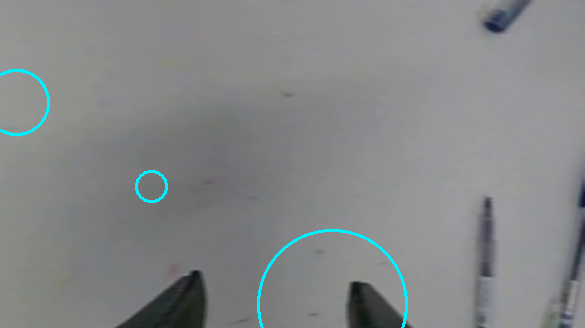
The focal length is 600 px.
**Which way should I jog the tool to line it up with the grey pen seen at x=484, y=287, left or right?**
right

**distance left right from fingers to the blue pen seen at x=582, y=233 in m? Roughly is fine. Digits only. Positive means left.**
-0.19

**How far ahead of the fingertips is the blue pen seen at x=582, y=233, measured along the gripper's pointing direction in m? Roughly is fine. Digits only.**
0.16

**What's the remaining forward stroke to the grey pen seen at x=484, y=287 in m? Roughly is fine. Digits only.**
0.11

